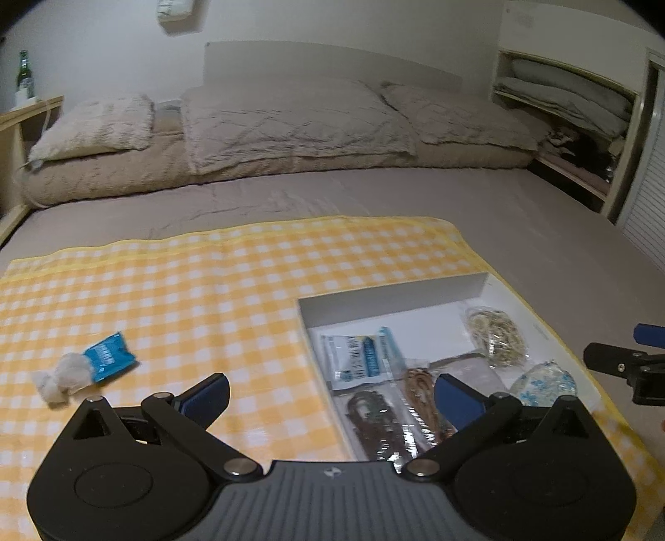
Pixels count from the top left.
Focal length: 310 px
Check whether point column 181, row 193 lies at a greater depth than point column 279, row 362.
Yes.
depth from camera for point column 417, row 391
305 mm.
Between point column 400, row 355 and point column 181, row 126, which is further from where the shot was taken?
Point column 181, row 126.
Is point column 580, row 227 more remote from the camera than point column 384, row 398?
Yes.
